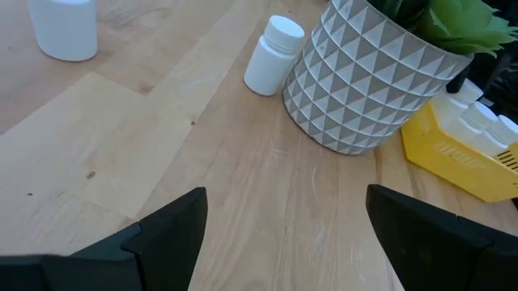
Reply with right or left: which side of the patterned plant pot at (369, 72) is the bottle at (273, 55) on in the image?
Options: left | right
left
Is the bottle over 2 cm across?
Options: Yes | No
Yes
